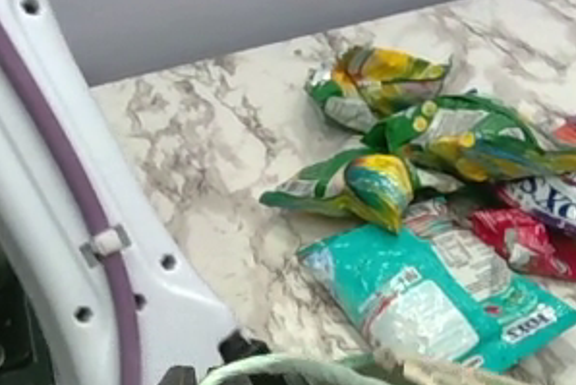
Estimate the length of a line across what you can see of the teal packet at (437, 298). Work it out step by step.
True span ≈ 15.0 cm
Opposite edges: (352, 230), (517, 361)
Span in the image = sqrt((517 - 352)^2 + (361 - 230)^2) = 211 px
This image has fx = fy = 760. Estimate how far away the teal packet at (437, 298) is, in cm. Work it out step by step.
Depth = focal length * true span / span in the image = 760 * 15.0 / 211 = 54.0 cm
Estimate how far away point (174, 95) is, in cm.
77.5
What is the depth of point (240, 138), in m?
0.720
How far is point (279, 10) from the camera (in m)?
0.833
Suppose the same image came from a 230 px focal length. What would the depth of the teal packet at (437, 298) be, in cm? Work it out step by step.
Depth = focal length * true span / span in the image = 230 * 15.0 / 211 = 16.4 cm
